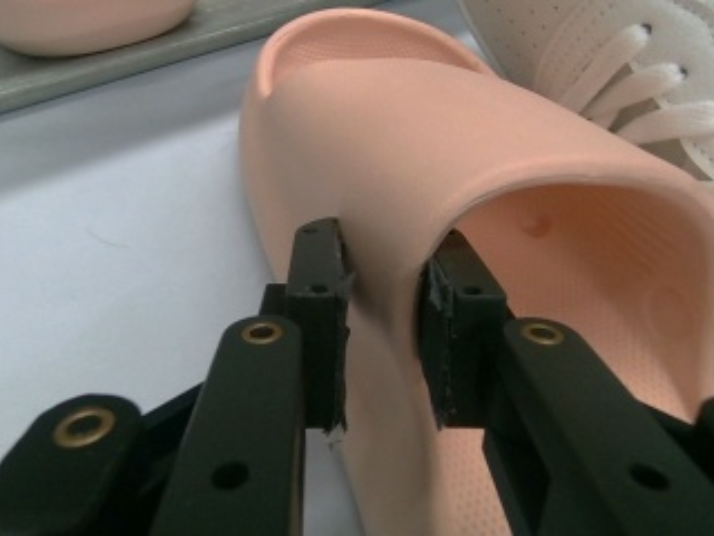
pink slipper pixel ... (496, 146)
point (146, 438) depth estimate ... 6.0 cm
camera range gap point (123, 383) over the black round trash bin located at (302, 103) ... not in view
